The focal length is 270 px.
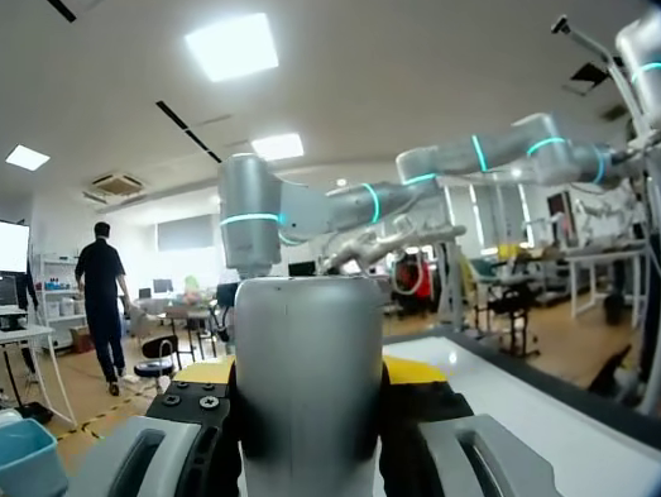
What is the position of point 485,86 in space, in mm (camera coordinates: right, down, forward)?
(1722, -1733, 2153)

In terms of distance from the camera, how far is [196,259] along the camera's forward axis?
4.64 meters

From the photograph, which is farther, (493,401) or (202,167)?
(202,167)

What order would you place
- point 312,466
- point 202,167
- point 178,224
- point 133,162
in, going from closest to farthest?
1. point 312,466
2. point 133,162
3. point 202,167
4. point 178,224

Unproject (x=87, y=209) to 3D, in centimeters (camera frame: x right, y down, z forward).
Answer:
(-442.4, -70.2, 336.0)

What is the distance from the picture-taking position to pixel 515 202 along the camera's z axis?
162.18 inches

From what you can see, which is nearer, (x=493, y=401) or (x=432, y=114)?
(x=493, y=401)

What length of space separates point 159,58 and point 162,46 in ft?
0.45

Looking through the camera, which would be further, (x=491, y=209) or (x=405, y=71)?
(x=491, y=209)

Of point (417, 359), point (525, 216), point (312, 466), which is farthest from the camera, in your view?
point (525, 216)

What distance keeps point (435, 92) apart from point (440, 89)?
0.281 ft

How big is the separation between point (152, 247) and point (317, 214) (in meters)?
5.79

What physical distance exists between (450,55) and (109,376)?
4.46 meters

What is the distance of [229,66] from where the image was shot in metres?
1.61

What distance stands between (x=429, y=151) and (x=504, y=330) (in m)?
2.59

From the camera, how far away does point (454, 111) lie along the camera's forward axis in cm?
273.9

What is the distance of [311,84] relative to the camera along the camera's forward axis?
2.14 meters

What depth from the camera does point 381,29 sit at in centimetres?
150.6

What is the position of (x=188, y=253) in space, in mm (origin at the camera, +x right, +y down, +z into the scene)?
(-2705, 107, 4633)

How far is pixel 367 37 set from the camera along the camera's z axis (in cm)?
159.4

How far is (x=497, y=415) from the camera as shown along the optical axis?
0.26 meters

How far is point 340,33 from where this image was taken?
153.8 cm

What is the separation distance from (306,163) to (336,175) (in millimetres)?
635
